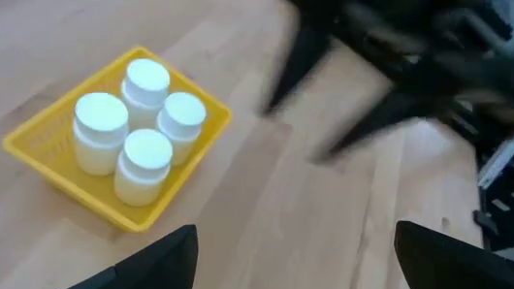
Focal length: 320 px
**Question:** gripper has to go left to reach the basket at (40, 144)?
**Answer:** yes

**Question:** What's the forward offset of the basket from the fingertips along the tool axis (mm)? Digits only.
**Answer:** 147

